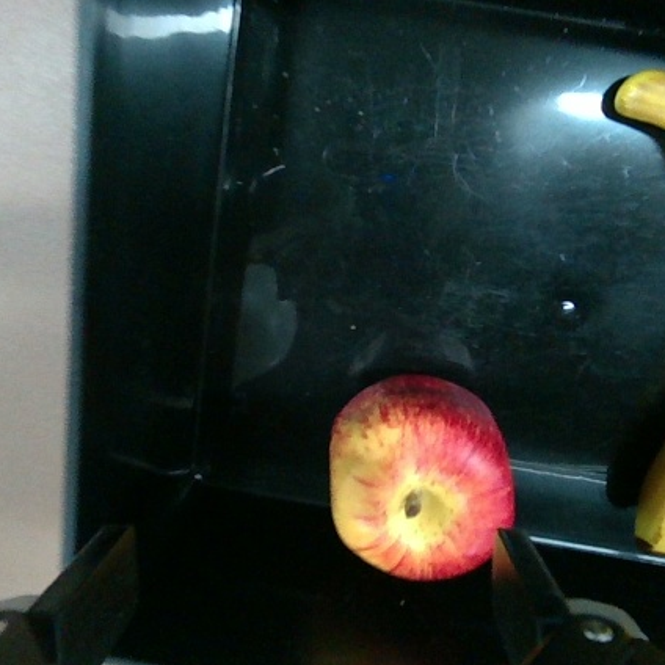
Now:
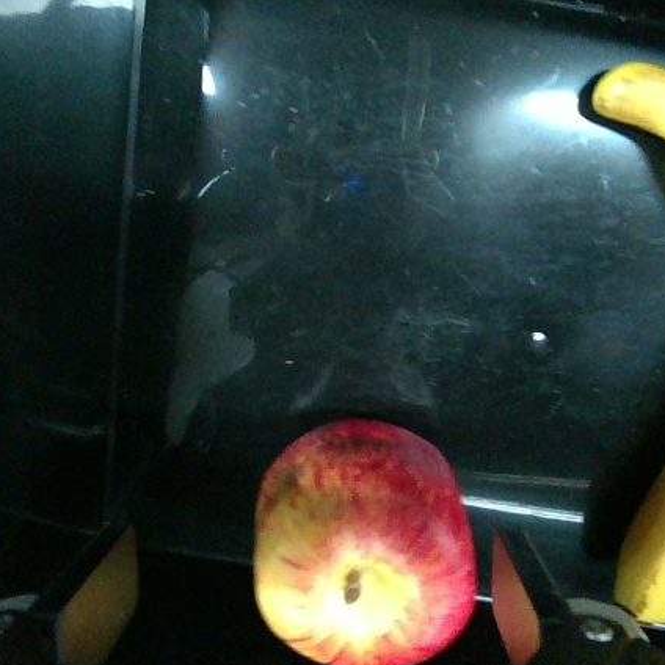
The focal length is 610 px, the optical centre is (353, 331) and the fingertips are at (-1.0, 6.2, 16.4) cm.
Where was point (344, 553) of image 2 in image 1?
[406, 474]
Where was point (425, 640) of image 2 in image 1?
[473, 550]
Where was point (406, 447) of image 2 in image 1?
[456, 395]
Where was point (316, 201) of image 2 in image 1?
[377, 189]
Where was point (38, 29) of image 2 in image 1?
[172, 50]
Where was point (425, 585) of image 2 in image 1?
[473, 502]
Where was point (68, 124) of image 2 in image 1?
[185, 127]
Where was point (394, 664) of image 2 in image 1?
[446, 571]
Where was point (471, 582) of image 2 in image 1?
[511, 501]
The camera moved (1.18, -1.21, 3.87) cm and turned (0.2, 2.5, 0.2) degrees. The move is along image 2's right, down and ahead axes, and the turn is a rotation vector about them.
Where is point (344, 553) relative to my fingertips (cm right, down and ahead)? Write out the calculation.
Match in image 1: (406, 474)
Lens distortion: small
Corrected for the turn = (406, 474) rotated by (-0.2, -2.5, -0.2) degrees = (380, 476)
Parallax in y = 476 - 553 = -77 px
Pixels from centre = 476 - 331 = 145 px
Depth = (focal length × move down - pixels from centre × move ahead) / parallax = (610 × (-1.21) - 145 × 3.87) / (-77) = (-738.1 - 561.15) / (-77) = -1299.25 / (-77) = 16.9 cm
Right of the camera = (x - centre x) × depth / focal length = (344 - 353) × 16.9 / 610 = -0.2 cm
Down from the camera = (y - centre y) × depth / focal length = (553 - 331) × 16.9 / 610 = 6.2 cm
From the fingertips = (right, down, depth) - fingertips = (-0.2, 6.2, 16.9) - (-1.0, 6.2, 16.4) = (0.8, 0.0, 0.5) cm
Is that point where the fingertips would close? yes
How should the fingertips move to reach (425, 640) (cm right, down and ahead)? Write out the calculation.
Match in image 1: (473, 550)
Lens distortion: small
Corrected for the turn = (473, 550) rotated by (-0.2, -2.5, -0.2) degrees = (446, 550)
Parallax in y = 550 - 640 = -90 px
Pixels from centre = 550 - 331 = 219 px
Depth = (focal length × move down - pixels from centre × move ahead) / parallax = (610 × (-1.21) - 219 × 3.87) / (-90) = (-738.1 - 847.53) / (-90) = -1585.63 / (-90) = 17.6 cm
Right of the camera = (x - centre x) × depth / focal length = (425 - 353) × 17.6 / 610 = 2.1 cm
Down from the camera = (y - centre y) × depth / focal length = (640 - 331) × 17.6 / 610 = 8.9 cm
From the fingertips = (right, down, depth) - fingertips = (2.1, 8.9, 17.6) - (-1.0, 6.2, 16.4) = (3.1, 2.7, 1.2) cm
Is that point where the fingertips would close? no
